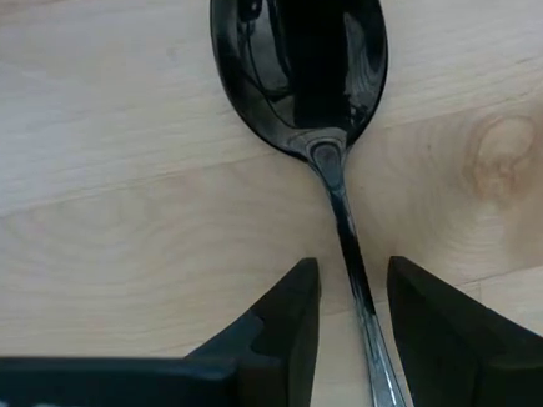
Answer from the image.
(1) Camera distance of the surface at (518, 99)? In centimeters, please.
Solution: 10.1 cm
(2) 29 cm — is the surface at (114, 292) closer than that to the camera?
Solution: yes
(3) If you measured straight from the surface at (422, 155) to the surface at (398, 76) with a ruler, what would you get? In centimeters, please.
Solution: 2.2 cm
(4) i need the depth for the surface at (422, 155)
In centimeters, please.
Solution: 10.6 cm
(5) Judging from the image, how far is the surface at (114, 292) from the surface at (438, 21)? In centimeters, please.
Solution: 11.6 cm
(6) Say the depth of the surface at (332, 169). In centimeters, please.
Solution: 10.1 cm
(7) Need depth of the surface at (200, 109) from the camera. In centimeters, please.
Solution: 10.9 cm
